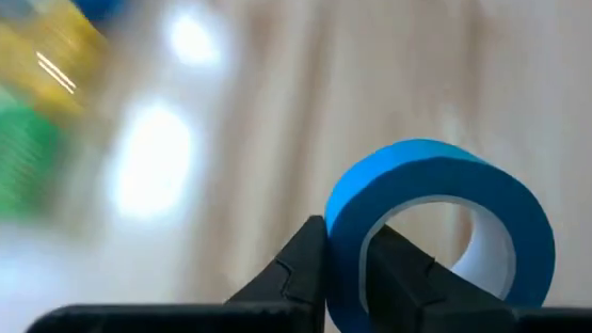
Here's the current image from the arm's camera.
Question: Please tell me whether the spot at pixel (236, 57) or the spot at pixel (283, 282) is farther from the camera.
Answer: The spot at pixel (236, 57)

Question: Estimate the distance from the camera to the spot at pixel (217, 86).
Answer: 26.6 cm

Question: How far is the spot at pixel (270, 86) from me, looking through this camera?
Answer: 24.6 cm

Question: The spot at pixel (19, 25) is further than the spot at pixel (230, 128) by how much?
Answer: 11.8 cm

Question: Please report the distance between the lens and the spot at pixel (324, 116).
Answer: 22.0 cm

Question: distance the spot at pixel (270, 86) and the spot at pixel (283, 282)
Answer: 19.8 cm

